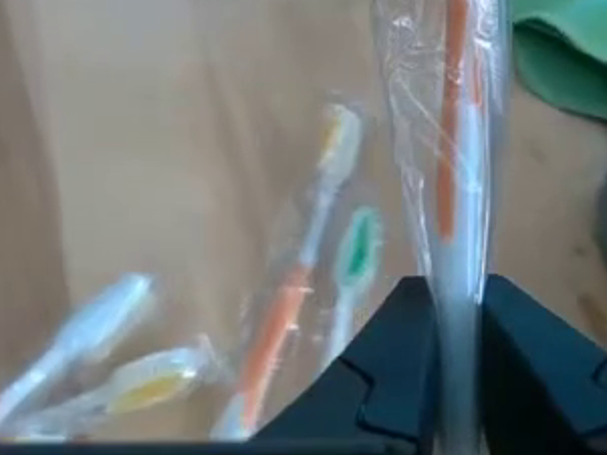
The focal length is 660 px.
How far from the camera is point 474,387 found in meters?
0.090

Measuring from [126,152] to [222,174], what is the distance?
0.039 meters

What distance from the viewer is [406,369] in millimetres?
71

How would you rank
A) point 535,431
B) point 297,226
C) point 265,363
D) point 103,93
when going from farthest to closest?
point 103,93
point 297,226
point 265,363
point 535,431

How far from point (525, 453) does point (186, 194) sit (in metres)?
0.203

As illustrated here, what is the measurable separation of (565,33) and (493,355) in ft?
0.725

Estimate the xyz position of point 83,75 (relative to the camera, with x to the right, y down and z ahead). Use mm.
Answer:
(-90, -64, 283)

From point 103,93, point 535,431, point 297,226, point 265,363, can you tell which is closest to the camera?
point 535,431

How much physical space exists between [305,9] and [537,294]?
0.534ft

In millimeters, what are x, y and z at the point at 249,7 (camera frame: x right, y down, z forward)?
(-24, -100, 296)

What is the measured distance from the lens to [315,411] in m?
0.064

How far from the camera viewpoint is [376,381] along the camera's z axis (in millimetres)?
69

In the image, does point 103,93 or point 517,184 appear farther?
point 103,93

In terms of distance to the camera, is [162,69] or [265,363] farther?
[162,69]

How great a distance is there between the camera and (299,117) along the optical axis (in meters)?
0.272

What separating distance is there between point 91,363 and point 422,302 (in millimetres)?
159

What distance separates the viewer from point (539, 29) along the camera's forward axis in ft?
0.888

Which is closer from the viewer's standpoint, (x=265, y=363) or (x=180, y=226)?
(x=265, y=363)

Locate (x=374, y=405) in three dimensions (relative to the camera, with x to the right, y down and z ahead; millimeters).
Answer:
(7, 17, 64)

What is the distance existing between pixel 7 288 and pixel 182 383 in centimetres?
7.4

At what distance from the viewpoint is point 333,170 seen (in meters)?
0.261

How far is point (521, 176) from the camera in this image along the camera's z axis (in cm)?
25.8

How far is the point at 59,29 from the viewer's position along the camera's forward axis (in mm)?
292
